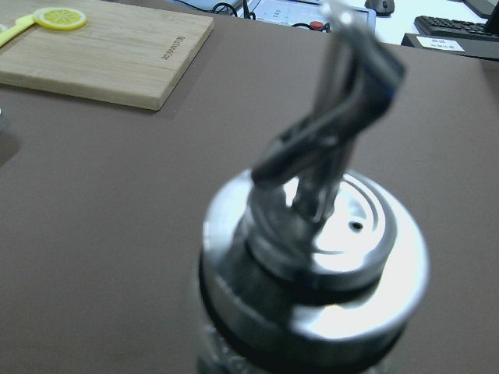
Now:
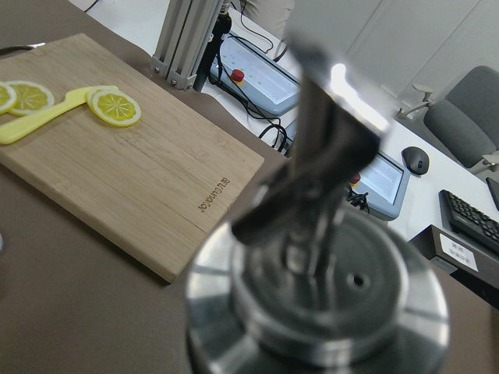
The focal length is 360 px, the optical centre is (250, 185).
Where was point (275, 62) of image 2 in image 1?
out of view
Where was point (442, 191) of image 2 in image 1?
[416, 18]
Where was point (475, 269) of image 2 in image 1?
[462, 50]
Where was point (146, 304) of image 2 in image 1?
[141, 126]
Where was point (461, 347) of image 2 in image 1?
[454, 89]
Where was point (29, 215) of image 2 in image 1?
[19, 101]
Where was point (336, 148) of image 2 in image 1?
on the gripper
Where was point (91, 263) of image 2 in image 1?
[84, 115]
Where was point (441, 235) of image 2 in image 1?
[418, 37]
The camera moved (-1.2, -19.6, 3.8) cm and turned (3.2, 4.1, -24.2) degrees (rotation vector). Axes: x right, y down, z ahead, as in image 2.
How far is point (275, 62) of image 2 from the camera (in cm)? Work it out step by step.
Same point in image 1: out of view, so can't triangulate
Estimated depth ≈ 96.9 cm
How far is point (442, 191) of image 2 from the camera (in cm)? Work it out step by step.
Same point in image 1: (416, 18)
Lens distortion: small
Without the rotation = (416, 18) rotated by (-3.2, -4.1, 24.2) degrees = (430, 119)
Disparity in y = 119 - 191 = -72 px
Pixels from centre = 119 - 185 = -66 px
Depth = (focal length * move down - pixels from centre * move ahead) / disparity = (360 * (-19.6) - (-66) * 3.8) / (-72) = (-7056 - (-250.8)) / (-72) = -6805.2 / (-72) = 94.5 cm
